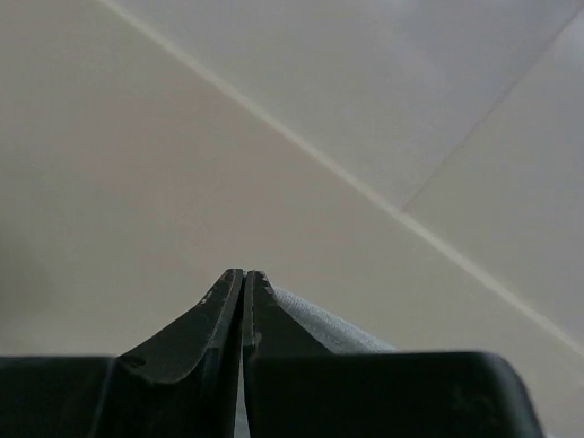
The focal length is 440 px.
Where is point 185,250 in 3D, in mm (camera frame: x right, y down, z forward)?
(-159, 46, 646)

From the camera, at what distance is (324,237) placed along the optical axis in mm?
676

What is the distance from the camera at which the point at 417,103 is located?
633mm

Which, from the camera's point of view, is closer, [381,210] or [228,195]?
[228,195]

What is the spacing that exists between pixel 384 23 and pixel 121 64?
0.34m

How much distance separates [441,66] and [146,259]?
1.638 ft

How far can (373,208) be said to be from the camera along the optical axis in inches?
26.48

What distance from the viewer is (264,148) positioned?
61.3cm

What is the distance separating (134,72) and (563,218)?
68.5 cm

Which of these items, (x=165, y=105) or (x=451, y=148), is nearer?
(x=165, y=105)

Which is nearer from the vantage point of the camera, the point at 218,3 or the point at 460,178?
the point at 218,3

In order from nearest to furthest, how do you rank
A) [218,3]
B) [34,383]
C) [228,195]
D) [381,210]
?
[34,383], [218,3], [228,195], [381,210]

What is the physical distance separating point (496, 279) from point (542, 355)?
0.20 metres

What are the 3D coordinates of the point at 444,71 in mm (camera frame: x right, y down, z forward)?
(208, -202, 625)

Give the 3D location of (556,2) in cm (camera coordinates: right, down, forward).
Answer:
(35.2, -28.9, 62.2)

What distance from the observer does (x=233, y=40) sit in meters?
0.56

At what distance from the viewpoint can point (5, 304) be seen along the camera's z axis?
0.64 meters

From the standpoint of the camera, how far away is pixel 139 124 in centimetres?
57.3

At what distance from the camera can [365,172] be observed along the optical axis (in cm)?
65.4

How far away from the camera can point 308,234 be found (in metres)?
0.67

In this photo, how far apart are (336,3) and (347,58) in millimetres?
67

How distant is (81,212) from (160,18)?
0.28 metres

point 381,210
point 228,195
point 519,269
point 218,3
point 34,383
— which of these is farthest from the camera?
point 519,269
